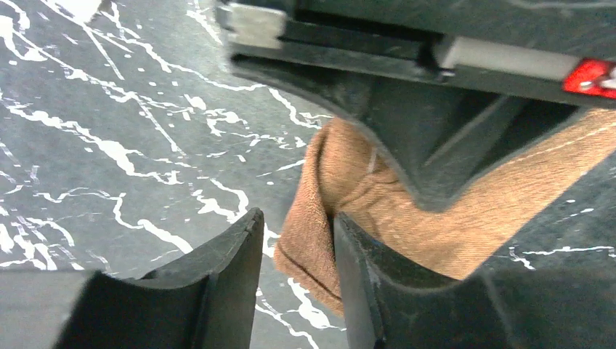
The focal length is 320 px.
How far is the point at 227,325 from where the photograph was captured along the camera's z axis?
7.6cm

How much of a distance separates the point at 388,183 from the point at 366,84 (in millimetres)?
74

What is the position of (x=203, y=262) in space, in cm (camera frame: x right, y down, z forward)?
(-2.6, 2.3, 8.3)

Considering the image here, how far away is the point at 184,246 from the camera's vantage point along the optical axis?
20.6cm

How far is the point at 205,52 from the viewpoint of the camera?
0.173 meters

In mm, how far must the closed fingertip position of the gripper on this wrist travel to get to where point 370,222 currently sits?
38

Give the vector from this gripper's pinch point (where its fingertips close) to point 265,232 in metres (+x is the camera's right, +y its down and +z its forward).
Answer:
(-0.020, 0.015, 0.041)

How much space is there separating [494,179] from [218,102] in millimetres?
145

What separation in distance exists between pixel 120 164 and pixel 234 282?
160 mm

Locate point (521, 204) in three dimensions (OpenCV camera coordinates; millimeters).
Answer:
(99, 12, 140)

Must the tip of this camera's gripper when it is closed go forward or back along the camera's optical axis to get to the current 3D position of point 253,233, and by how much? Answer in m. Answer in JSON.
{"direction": "back", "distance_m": 0.036}

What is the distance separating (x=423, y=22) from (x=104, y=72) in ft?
0.647

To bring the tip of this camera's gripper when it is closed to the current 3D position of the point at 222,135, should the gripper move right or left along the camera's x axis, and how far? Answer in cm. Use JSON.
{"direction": "left", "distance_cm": 4.4}

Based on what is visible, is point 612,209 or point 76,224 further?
point 76,224

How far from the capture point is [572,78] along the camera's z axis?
69 mm

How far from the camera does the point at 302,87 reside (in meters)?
0.083

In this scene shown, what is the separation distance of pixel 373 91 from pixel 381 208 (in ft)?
0.251

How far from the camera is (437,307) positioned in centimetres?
4.2

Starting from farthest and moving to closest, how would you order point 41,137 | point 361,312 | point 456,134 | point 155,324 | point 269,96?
point 41,137 > point 269,96 > point 456,134 > point 361,312 > point 155,324

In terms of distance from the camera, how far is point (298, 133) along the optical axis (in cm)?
17.1

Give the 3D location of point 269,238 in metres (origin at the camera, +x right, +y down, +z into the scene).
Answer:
(-0.020, 0.037, 0.191)

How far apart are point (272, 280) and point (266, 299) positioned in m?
0.016

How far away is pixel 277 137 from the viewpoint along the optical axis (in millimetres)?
174

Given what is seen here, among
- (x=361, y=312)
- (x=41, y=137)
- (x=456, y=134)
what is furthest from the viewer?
(x=41, y=137)

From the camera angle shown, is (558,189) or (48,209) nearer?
(558,189)

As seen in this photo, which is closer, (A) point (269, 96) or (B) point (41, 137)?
(A) point (269, 96)

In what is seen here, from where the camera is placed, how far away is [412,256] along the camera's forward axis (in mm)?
158
